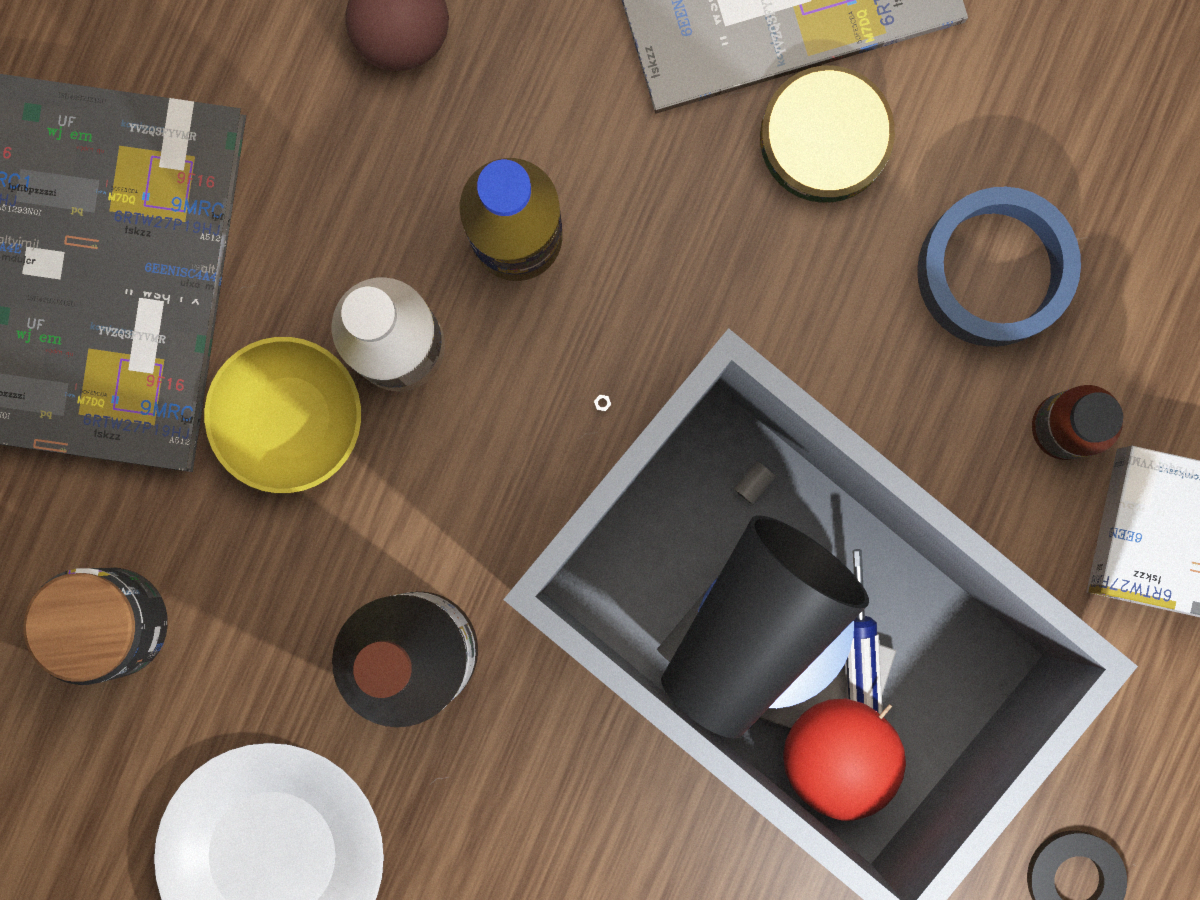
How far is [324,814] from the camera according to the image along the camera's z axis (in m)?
1.72

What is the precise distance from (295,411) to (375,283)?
0.574ft

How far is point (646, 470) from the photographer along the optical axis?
172.6cm

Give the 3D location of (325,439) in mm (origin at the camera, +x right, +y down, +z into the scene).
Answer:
(-178, -7, 1725)

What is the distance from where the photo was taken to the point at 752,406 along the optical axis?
167.3cm

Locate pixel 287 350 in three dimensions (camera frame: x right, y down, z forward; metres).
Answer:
(-0.201, -0.064, 1.711)

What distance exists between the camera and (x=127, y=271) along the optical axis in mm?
1706

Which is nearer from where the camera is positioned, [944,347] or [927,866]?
[927,866]

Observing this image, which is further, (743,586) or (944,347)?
(944,347)

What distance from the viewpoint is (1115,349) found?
5.684ft

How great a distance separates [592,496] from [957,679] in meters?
0.34

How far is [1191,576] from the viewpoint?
167.6 centimetres

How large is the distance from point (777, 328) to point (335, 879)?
1.497ft

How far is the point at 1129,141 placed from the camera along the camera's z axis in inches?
68.42

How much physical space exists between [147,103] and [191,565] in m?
0.30

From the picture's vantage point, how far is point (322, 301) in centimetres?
173.4

